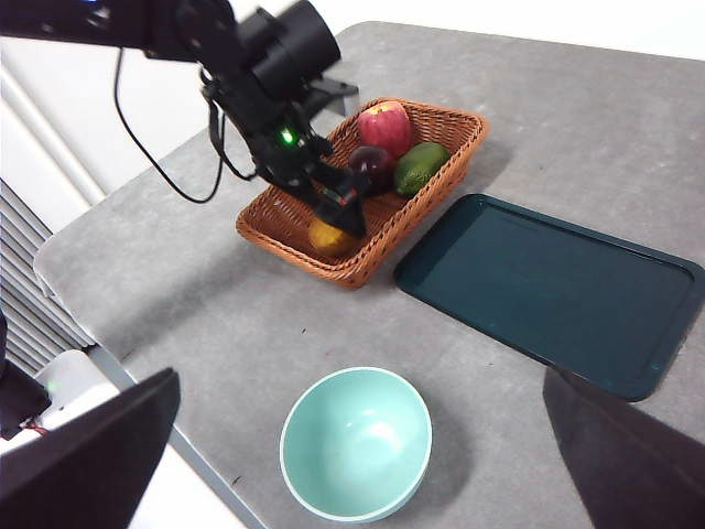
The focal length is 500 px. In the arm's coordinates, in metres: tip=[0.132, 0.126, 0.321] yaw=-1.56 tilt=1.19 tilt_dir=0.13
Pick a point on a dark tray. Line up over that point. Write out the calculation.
Dark tray: pixel (598, 305)
Going straight down, the gripper lands: below the picture
Error right in the picture: about 0.147 m
Error up in the picture: about 0.238 m
Picture right, in the arm's axes = (cos(yaw), sin(yaw)) = (cos(-1.56), sin(-1.56)) = (0.011, -1.000)
Picture up, in the arm's axes = (-sin(yaw), cos(yaw)) = (1.000, 0.011)
Move = error right * picture right + error up * picture up = 0.147 * (0.011, -1.000) + 0.238 * (1.000, 0.011) = (0.240, -0.144) m
New position = tip + move = (0.132, 0.126) + (0.240, -0.144) = (0.372, -0.018) m
Distance to move = sqrt(0.240^2 + (-0.144)^2) = 0.280 m
Lined up to begin with (within 0.02 m)? 0.280 >= 0.02, so no
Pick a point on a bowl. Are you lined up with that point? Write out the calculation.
Bowl: pixel (356, 434)
Going straight down, the gripper lands: below the picture
Error right in the picture: about -0.083 m
Error up in the picture: about 0.135 m
Picture right, in the arm's axes = (cos(yaw), sin(yaw)) = (cos(-1.56), sin(-1.56)) = (0.011, -1.000)
Picture up, in the arm's axes = (-sin(yaw), cos(yaw)) = (1.000, 0.011)
Move = error right * picture right + error up * picture up = -0.083 * (0.011, -1.000) + 0.135 * (1.000, 0.011) = (0.134, 0.084) m
New position = tip + move = (0.132, 0.126) + (0.134, 0.084) = (0.266, 0.210) m
Distance to move = sqrt(0.134^2 + 0.084^2) = 0.158 m
Lined up (within 0.02 m)? 0.158 >= 0.02, so no
